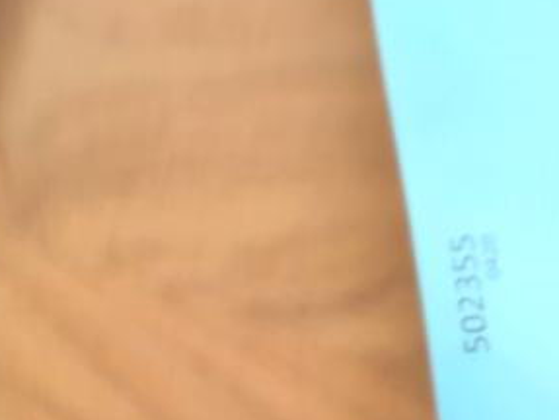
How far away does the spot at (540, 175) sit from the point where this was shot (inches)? The camera is 6.1 in from the spot at (540, 175).
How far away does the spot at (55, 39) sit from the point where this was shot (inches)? I'd estimate 6.6 in.
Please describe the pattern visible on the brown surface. The brown surface has blurred, streaky bands of lighter and darker tones that resemble wood grain.
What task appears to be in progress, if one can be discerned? No clear task is discernible.
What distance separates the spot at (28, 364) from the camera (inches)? Roughly 6.6 in.
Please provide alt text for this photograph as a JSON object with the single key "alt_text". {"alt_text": "Blurry close-up of a brown, streaked surface beside a pale blue item printed with small dark numbers."}
